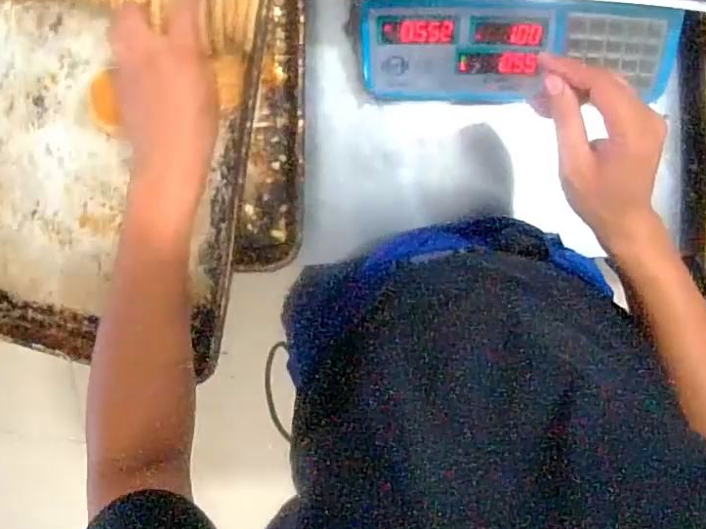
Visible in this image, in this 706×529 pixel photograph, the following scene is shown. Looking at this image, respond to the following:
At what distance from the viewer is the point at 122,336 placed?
0.434 m

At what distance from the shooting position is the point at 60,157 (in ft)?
1.853

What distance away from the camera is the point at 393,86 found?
0.590 meters

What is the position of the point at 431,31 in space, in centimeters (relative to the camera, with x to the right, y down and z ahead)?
(8.0, -22.0, 54.4)

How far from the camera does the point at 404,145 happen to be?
2.101ft

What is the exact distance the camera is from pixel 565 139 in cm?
39.0

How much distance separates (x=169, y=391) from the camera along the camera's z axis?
0.439 m

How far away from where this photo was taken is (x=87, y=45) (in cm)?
53.5

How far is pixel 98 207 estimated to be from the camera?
0.580 m

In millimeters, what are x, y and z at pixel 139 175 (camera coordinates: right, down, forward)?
(-162, -68, 438)

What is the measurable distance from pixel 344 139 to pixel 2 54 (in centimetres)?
39.0

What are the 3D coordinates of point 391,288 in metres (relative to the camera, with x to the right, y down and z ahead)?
(0.032, 0.020, 0.501)

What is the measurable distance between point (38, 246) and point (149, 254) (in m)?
0.239

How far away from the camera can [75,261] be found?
59.6 centimetres
